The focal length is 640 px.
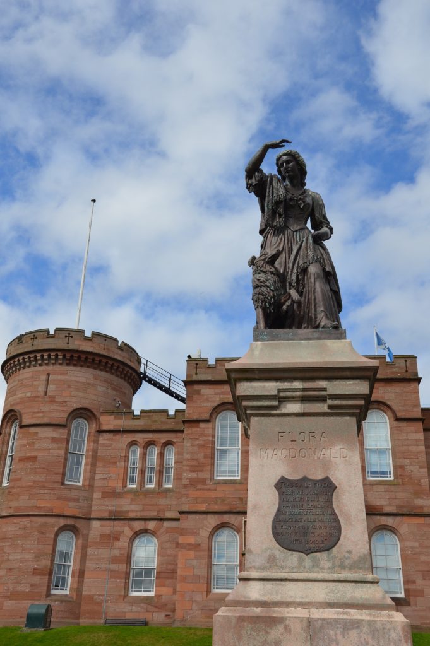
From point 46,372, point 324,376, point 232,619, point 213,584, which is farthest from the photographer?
point 46,372

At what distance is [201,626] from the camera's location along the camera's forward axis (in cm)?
2423

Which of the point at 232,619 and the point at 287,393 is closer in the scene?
the point at 232,619

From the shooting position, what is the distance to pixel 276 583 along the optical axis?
18.0 ft

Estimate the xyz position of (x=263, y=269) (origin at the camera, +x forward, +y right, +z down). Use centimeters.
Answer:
(727, 55, -60)

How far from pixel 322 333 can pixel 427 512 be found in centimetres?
2081

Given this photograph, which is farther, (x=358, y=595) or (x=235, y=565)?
(x=235, y=565)

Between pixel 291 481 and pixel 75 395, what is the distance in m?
25.2

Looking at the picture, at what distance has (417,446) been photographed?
25.9m

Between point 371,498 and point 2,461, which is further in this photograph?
point 2,461

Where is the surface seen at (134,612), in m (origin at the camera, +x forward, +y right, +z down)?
(26.72, -3.33, 12.01)

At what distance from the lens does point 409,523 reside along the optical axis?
2483cm

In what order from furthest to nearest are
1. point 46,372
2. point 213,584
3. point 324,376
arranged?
point 46,372 → point 213,584 → point 324,376

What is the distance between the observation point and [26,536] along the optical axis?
90.1 ft

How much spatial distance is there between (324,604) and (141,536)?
80.6 ft

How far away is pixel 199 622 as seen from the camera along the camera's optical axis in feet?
79.6

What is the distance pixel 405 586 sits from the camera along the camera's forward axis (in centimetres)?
2402

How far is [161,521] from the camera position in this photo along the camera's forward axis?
2841 cm

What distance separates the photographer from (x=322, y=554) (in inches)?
221

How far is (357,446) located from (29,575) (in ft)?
80.1

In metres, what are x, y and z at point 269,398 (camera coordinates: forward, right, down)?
(6.23, 0.53, 0.73)

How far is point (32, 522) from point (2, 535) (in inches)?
64.3

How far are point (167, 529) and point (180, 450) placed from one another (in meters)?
3.53
